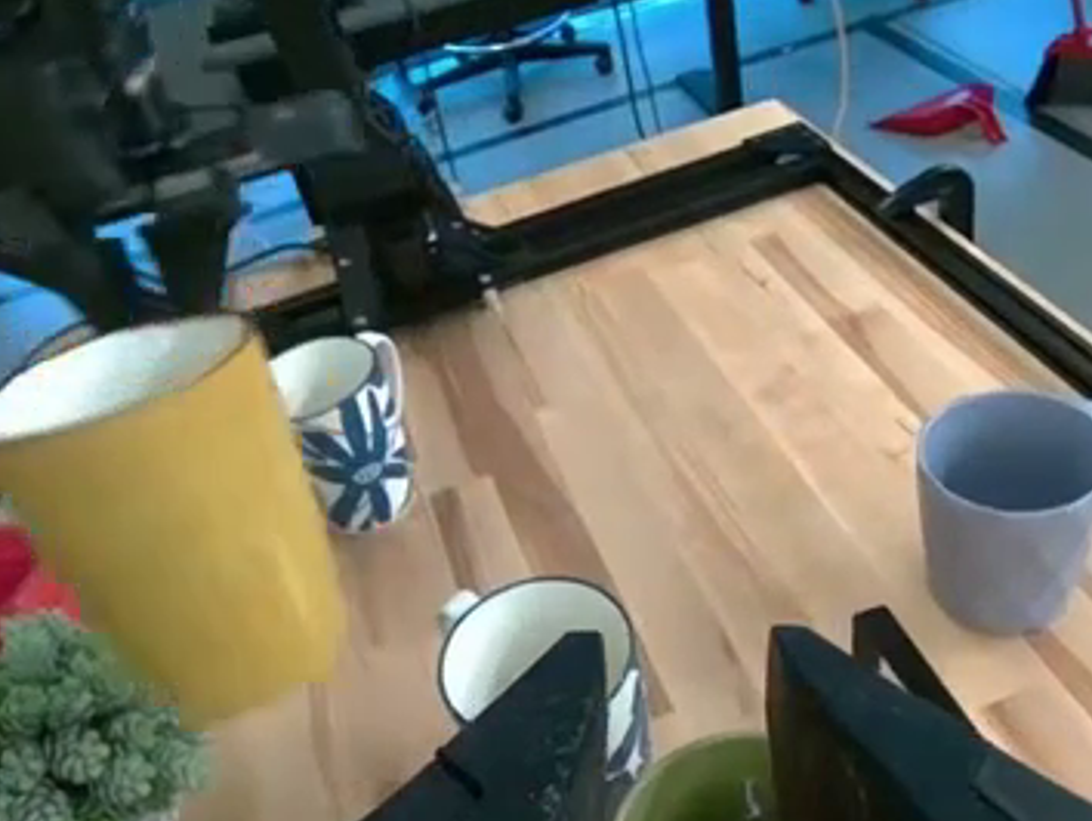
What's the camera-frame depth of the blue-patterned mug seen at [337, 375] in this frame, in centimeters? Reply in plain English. The distance from the camera to the blue-patterned mug seen at [337, 375] is 63 centimeters.
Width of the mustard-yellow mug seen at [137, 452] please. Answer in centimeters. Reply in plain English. The breadth of the mustard-yellow mug seen at [137, 452] is about 8 centimeters.
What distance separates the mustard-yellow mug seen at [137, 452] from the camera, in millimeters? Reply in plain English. The camera sees the mustard-yellow mug seen at [137, 452] at a depth of 286 millimeters.
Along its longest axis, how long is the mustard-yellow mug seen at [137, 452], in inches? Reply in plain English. In the real world, the longest dimension of the mustard-yellow mug seen at [137, 452] is about 6 inches.
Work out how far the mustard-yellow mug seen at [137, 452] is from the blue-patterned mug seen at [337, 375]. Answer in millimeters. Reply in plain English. The vector from the mustard-yellow mug seen at [137, 452] to the blue-patterned mug seen at [337, 375] has a length of 347 millimeters.
